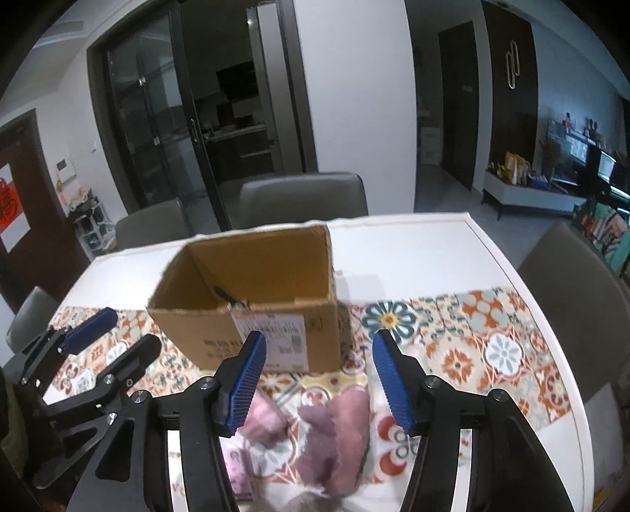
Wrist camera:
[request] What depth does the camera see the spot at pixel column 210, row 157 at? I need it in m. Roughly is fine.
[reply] In camera coordinates, the spot at pixel column 210, row 157 has a depth of 3.00 m.
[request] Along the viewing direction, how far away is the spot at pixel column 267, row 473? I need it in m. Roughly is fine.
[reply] From where the picture was taken, the spot at pixel column 267, row 473 is about 0.21 m away.
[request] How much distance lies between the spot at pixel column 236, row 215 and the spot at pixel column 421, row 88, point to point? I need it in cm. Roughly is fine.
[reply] Straight-line distance, the spot at pixel column 236, row 215 to the spot at pixel column 421, row 88: 299 cm.
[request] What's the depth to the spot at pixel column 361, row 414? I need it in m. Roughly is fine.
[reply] The distance between the lens and the spot at pixel column 361, row 414 is 0.24 m.
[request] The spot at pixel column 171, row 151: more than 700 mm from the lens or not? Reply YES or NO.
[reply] YES
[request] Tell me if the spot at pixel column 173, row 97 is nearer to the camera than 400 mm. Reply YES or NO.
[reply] NO
